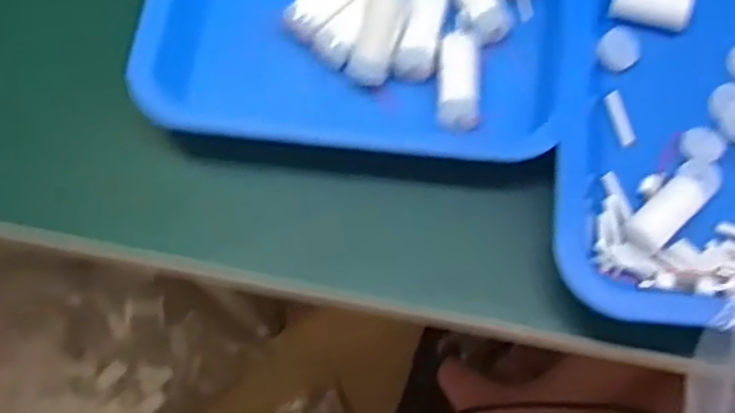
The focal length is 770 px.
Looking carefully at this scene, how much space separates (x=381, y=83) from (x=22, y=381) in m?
0.79

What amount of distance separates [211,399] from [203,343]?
0.274ft

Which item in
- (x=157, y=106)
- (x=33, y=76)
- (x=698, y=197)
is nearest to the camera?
(x=698, y=197)

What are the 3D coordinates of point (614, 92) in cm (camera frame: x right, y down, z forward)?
(13.1, -6.0, 39.6)

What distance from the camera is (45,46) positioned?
481 millimetres

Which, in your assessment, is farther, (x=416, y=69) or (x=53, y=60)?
(x=53, y=60)

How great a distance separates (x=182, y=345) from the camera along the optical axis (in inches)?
42.02

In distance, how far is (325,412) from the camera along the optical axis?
1078mm

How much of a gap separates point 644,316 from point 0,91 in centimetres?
38.0

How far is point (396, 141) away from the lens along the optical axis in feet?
1.32

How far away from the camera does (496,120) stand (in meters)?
0.39

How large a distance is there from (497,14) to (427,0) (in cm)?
3.8

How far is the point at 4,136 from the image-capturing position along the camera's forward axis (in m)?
0.47

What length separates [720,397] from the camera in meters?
0.32

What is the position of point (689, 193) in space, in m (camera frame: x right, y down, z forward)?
(0.158, -0.006, 0.360)

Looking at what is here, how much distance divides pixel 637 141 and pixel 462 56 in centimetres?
10.0

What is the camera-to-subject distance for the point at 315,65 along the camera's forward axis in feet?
1.40

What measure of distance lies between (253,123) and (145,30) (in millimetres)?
71

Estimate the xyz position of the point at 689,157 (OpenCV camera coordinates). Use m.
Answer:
(0.165, -0.025, 0.376)

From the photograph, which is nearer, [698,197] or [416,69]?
[698,197]

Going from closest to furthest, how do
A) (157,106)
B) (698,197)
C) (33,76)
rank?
(698,197) < (157,106) < (33,76)

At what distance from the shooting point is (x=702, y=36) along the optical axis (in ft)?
1.32

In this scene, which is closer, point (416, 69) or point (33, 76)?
point (416, 69)
